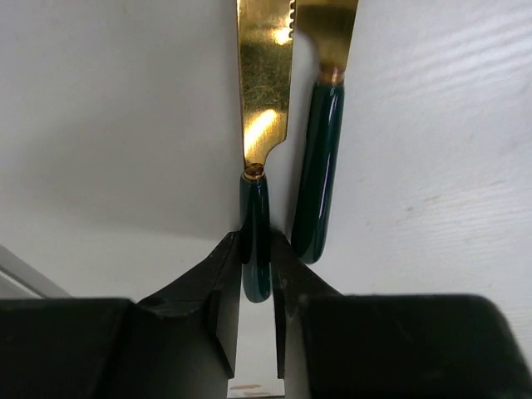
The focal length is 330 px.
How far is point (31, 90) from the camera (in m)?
0.107
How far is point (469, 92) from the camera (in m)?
0.097
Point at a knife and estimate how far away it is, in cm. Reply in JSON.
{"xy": [326, 21], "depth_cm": 8.4}
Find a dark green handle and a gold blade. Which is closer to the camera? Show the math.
Dark green handle: at (314, 195), depth ≈ 11.9 cm
Gold blade: at (264, 20), depth ≈ 8.4 cm
Depths: 8.4 < 11.9
Answer: gold blade
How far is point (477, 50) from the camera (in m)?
0.089
